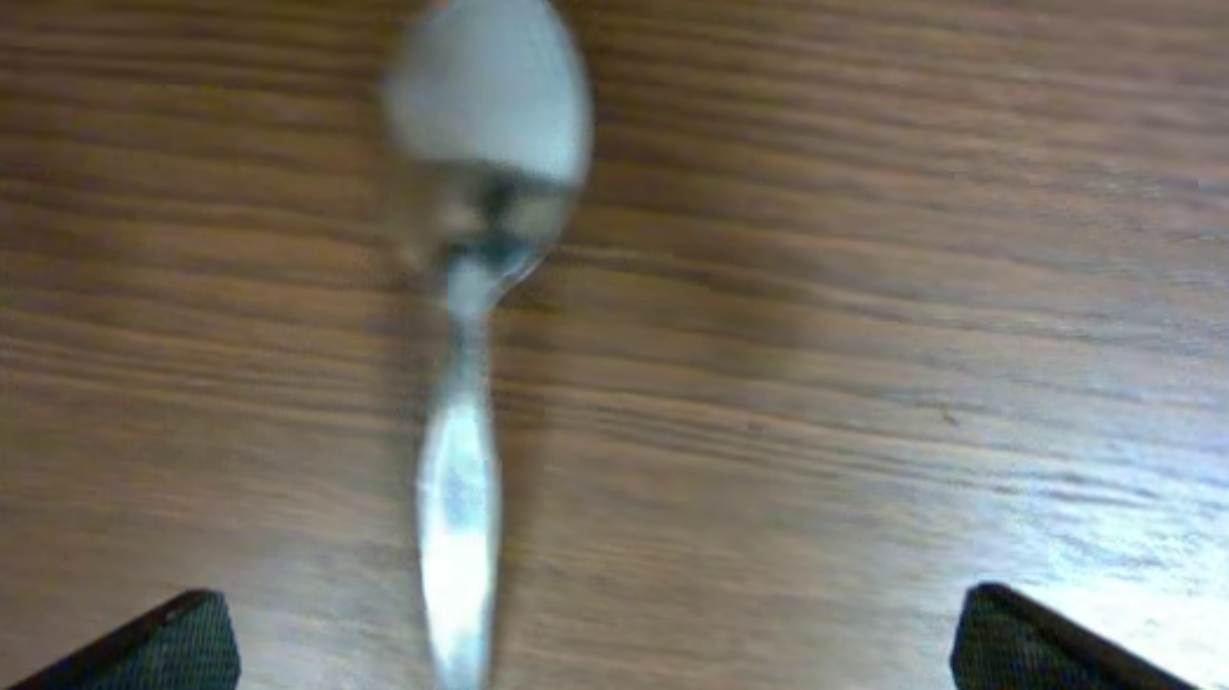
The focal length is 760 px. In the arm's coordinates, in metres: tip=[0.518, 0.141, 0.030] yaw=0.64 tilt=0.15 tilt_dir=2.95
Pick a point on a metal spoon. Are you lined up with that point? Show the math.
Metal spoon: at (486, 85)
Spot straight below the gripper: (616, 489)
Offset right in the picture ≈ -0.019 m
Offset up in the picture ≈ 0.064 m
Picture right, in the arm's axes = (cos(yaw), sin(yaw)) = (cos(0.64), sin(0.64)) = (0.802, 0.597)
Picture up, in the arm's axes = (-sin(yaw), cos(yaw)) = (-0.597, 0.802)
Move = offset right × picture right + offset up × picture up = -0.019 × (0.802, 0.597) + 0.064 × (-0.597, 0.802) = (-0.053, 0.040) m
Goal = tip + move = (0.518, 0.141) + (-0.053, 0.040) = (0.465, 0.181) m
Length of the move = √((-0.053)² + 0.040²) = 0.066 m
Lined up (within 0.02 m)? 0.066 ≥ 0.02, so no
